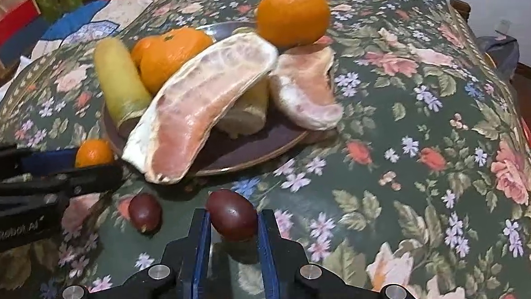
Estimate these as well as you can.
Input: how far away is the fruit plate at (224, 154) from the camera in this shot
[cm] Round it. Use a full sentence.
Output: Looking through the camera, the fruit plate at (224, 154) is about 19 centimeters away.
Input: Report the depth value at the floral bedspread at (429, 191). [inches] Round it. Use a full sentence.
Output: In camera coordinates, the floral bedspread at (429, 191) has a depth of 6 inches.
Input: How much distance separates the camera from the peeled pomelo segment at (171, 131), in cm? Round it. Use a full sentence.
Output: The z-distance from the camera to the peeled pomelo segment at (171, 131) is 16 centimeters.
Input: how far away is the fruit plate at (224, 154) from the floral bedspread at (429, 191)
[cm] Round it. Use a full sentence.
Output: The estimated distance from the fruit plate at (224, 154) to the floral bedspread at (429, 191) is 14 centimeters.
